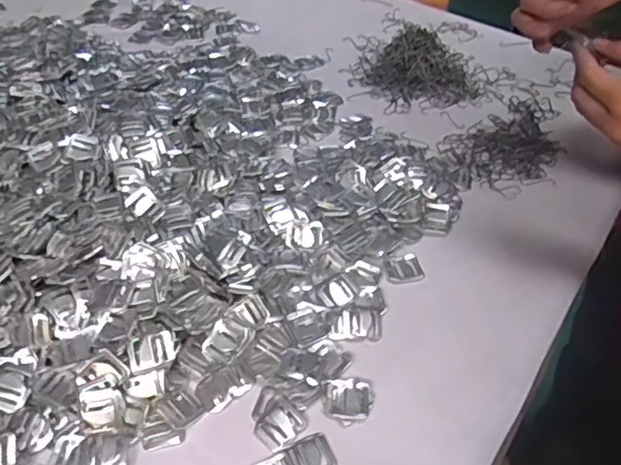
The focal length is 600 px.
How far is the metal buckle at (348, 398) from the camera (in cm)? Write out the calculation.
Edges: (322, 401), (374, 401)
Actual size ≈ 4.1 cm
Size in pixels = 374 − 322 = 52 px
Distance = focal length × actual size ÷ size in pixels = 600 × 4.1 ÷ 52 = 47.3 cm
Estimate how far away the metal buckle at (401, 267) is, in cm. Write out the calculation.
Edges: (384, 272), (420, 266)
Actual size ≈ 3.5 cm
Size in pixels = √((420 − 384)² + (272 − 266)²) = 36 px
Distance = focal length × actual size ÷ size in pixels = 600 × 3.5 ÷ 36 = 58.3 cm
